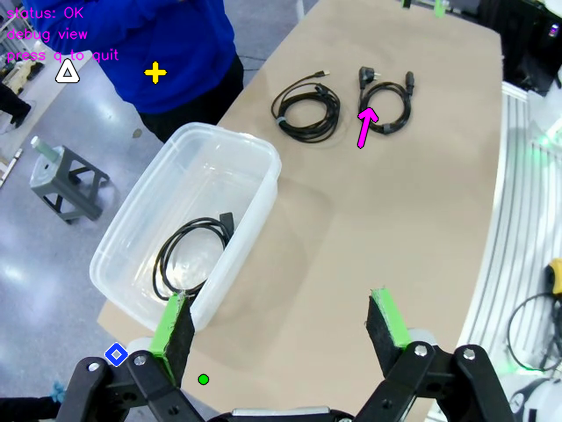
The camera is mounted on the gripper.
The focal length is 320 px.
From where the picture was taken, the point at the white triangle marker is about 267.9 centimeters away.
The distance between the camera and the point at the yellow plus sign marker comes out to 69.5 centimeters.
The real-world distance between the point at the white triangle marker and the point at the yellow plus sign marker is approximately 310.7 centimeters.
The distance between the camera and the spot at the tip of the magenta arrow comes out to 64.1 centimeters.
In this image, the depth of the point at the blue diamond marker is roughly 138.8 centimeters.
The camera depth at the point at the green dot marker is 46.4 centimeters.
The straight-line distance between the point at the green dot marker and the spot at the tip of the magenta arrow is 61.3 centimeters.
